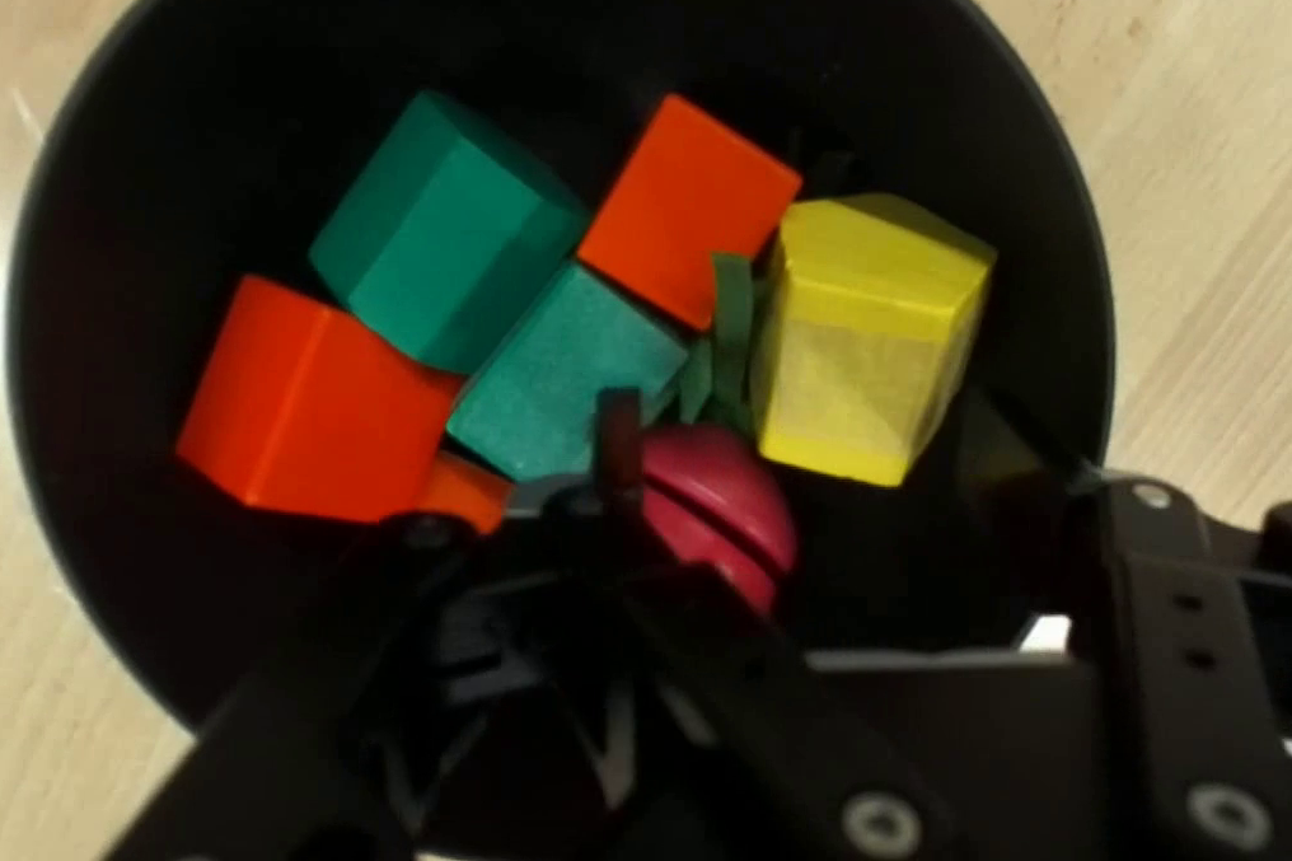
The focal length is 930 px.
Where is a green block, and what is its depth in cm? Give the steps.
Location: (567, 360)
Opposite edges: (500, 472), (637, 306)
Apparent size = sqrt((637 - 500)^2 + (472 - 306)^2) = 215 px
Actual size: about 3.9 cm
Distance = focal length * actual size / apparent size = 930 * 3.9 / 215 = 16.9 cm
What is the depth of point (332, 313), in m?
0.158
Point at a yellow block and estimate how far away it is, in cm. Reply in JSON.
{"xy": [866, 338], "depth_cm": 15.0}
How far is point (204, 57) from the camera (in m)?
0.137
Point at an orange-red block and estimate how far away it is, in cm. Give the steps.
Location: (688, 205)
Opposite edges: (633, 297), (739, 133)
Apparent size = sqrt((739 - 633)^2 + (297 - 133)^2) = 195 px
Actual size: about 3.3 cm
Distance = focal length * actual size / apparent size = 930 * 3.3 / 195 = 15.7 cm
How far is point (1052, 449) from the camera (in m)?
0.140
